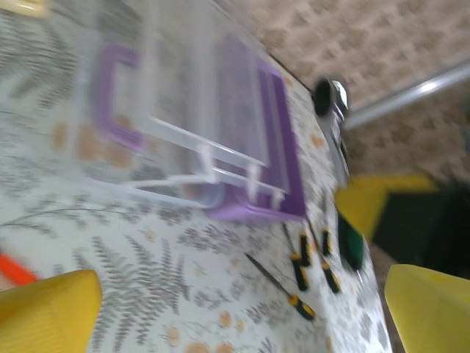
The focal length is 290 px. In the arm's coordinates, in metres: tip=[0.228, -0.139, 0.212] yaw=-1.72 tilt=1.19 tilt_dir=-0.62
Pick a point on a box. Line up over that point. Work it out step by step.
Box: at (257, 140)
Where the gripper would land: (41, 316)
Error right in the picture ~ 0.096 m
Error up in the picture ~ 0.145 m
Picture right, in the arm's axes = (cos(yaw), sin(yaw)) = (cos(-1.72), sin(-1.72)) = (-0.149, -0.989)
Picture up, in the arm's axes = (-sin(yaw), cos(yaw)) = (0.989, -0.149)
Move = error right * picture right + error up * picture up = 0.096 * (-0.149, -0.989) + 0.145 * (0.989, -0.149) = (0.129, -0.117) m
New position = tip + move = (0.228, -0.139) + (0.129, -0.117) = (0.357, -0.256) m
Length of the move = sqrt(0.129**2 + (-0.117)**2) = 0.174 m
Already lined up (within 0.02 m)? 0.174 >= 0.02, so no
